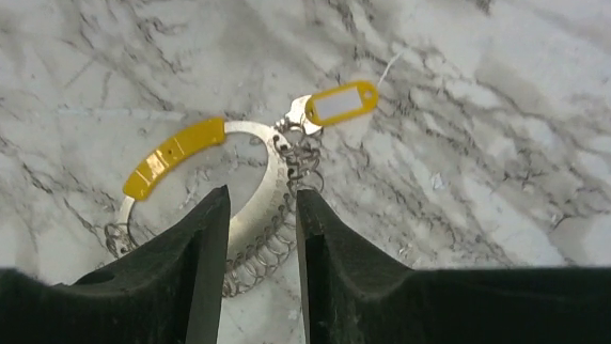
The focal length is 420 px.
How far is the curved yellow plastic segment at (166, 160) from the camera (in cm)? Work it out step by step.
True size ≈ 8.3 cm
Edge pixels: (124, 192), (224, 119)
Size in the image = √((224 - 124)² + (192 - 119)²) = 124 px
Distance from the camera = focal length · true size / size in the image = 420 · 8.3 / 124 = 28.1 cm
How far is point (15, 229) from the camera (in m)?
0.286
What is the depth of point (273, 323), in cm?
26.2
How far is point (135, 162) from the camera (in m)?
0.285
